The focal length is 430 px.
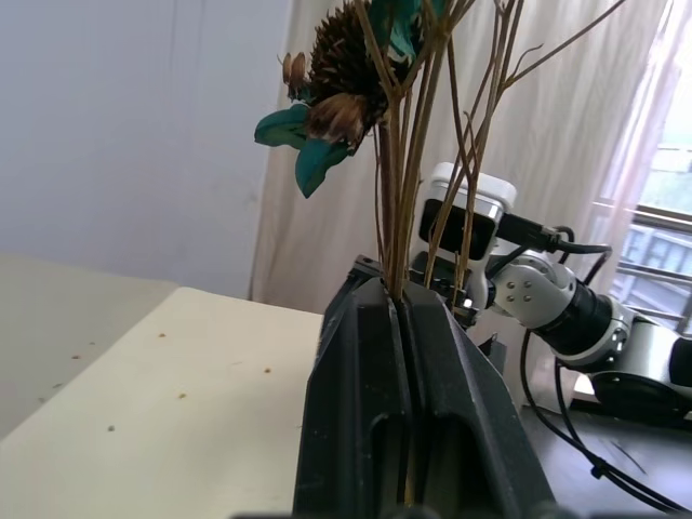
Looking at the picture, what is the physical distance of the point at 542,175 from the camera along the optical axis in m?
1.22

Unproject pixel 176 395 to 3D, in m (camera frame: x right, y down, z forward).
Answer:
(-0.175, 0.137, 0.439)

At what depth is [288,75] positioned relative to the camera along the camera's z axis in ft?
0.40

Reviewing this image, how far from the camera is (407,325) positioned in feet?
0.25

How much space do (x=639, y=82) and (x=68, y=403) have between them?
1.48m

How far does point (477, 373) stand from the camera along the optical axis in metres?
0.07

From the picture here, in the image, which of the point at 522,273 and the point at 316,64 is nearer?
the point at 316,64

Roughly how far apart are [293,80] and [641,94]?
1.48m

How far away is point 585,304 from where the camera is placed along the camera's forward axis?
13.13 inches

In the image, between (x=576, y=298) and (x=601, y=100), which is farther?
(x=601, y=100)

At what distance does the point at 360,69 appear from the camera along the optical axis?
9.6 cm

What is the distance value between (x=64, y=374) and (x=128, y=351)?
72 millimetres

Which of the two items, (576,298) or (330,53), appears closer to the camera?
(330,53)

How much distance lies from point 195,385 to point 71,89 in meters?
0.71

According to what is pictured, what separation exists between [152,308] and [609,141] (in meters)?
1.25

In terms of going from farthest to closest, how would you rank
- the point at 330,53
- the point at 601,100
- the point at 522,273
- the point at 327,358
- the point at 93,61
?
1. the point at 601,100
2. the point at 93,61
3. the point at 522,273
4. the point at 330,53
5. the point at 327,358

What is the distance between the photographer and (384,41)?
8.7 cm

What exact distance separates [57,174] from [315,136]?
0.96 m

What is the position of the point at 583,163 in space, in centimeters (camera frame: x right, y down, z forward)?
(67.8, -28.3, 122.2)

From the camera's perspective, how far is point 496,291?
0.34 meters

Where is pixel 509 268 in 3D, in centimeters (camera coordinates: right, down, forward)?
(12.3, 0.5, 32.5)

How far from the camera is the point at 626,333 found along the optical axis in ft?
1.10

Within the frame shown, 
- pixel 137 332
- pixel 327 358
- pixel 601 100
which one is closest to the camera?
pixel 327 358
